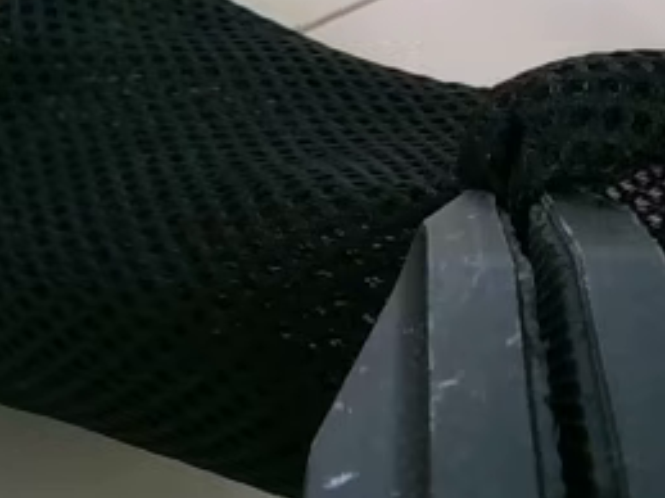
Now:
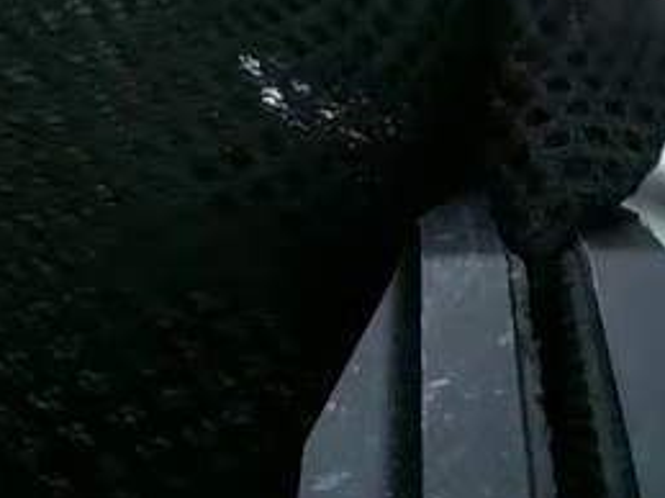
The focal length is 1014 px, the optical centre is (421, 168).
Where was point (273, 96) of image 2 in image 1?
moved
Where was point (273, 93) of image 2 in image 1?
moved
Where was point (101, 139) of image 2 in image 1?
moved
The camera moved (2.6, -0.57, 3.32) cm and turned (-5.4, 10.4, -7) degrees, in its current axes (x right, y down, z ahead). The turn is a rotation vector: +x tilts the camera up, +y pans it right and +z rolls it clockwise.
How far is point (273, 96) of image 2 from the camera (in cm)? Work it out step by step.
In image 1: it moved, so can't triangulate
Depth ≈ 9.7 cm
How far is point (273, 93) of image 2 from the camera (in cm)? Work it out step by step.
In image 1: it moved, so can't triangulate
Depth ≈ 9.7 cm
